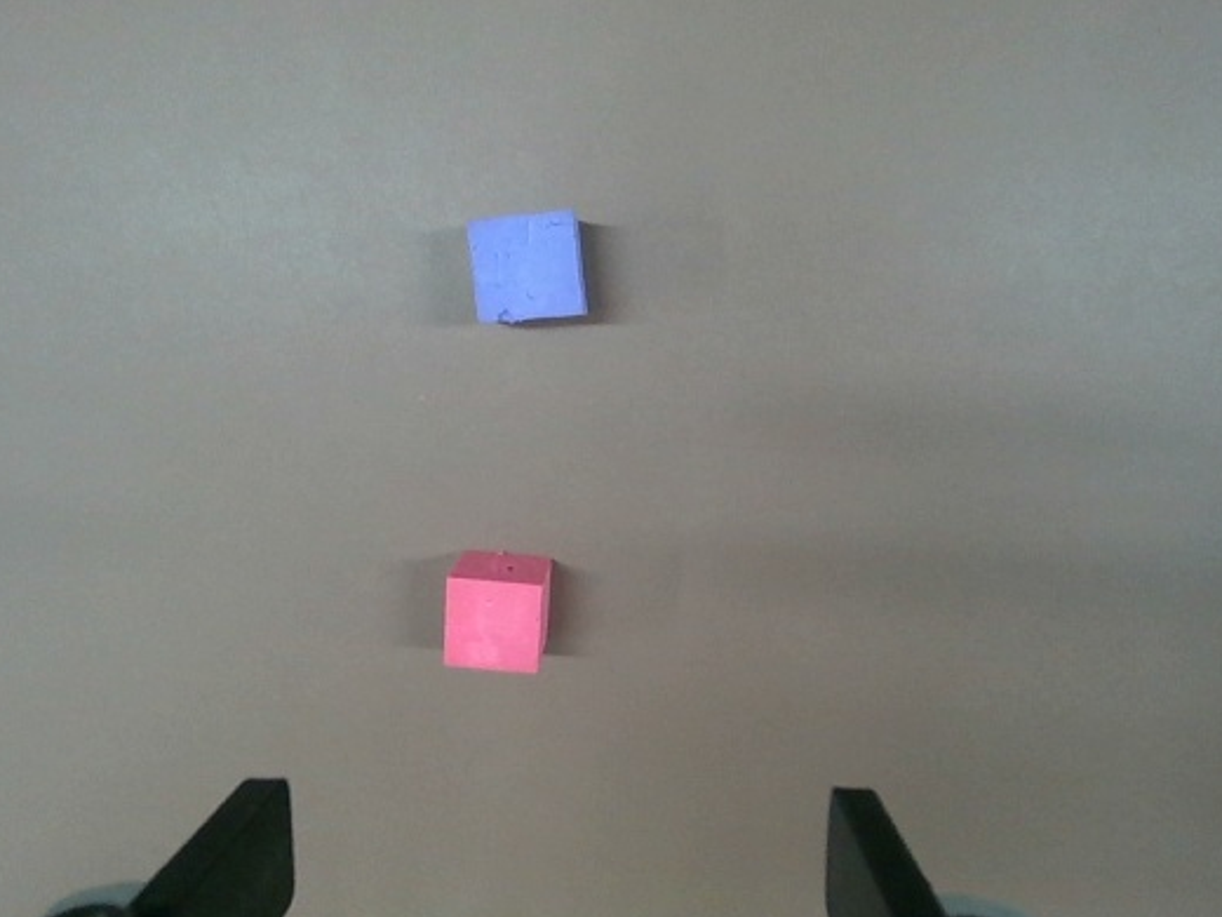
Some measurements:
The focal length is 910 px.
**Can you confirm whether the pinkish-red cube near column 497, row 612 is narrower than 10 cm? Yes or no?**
Yes

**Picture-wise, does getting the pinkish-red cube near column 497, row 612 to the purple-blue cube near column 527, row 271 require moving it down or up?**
Up

